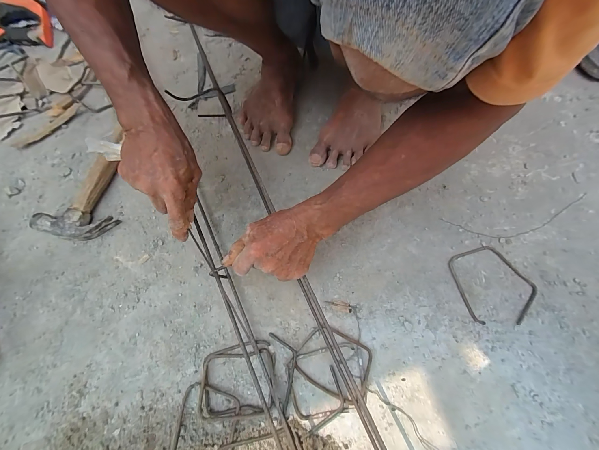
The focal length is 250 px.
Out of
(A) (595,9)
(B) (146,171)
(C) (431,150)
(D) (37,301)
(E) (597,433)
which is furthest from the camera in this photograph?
(D) (37,301)

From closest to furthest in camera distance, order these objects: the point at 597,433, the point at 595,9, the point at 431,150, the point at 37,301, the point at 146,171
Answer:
the point at 595,9
the point at 431,150
the point at 146,171
the point at 597,433
the point at 37,301

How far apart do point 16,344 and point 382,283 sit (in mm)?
550

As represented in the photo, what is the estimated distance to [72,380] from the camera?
0.356 meters

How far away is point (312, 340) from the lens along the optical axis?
0.360m

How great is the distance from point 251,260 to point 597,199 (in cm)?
56.6

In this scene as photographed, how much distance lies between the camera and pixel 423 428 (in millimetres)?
325

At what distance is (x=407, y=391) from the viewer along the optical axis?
336 millimetres

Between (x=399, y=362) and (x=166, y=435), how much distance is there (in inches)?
12.56

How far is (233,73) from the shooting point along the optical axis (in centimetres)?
53.9

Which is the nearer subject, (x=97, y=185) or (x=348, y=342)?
(x=348, y=342)

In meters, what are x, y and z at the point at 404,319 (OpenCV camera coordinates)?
(0.150, 0.135, 0.364)

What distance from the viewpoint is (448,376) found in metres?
0.342

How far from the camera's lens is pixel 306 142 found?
47.3 centimetres

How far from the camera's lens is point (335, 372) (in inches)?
13.51

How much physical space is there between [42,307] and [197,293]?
23.6cm

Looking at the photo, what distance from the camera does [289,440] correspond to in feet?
1.038

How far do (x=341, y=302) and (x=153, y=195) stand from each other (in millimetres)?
286

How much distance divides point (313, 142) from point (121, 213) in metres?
0.361

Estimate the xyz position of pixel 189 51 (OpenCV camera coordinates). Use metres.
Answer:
(-0.248, -0.390, 0.573)

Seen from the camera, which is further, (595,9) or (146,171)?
(146,171)

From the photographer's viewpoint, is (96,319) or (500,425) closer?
(500,425)

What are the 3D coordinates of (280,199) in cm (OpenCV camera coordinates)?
(-3.3, -4.3, 43.2)
